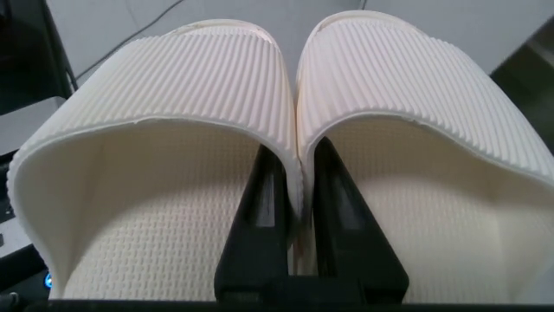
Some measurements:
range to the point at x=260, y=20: 90.0 centimetres
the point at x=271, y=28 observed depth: 88.3 centimetres
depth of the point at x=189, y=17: 93.8 centimetres
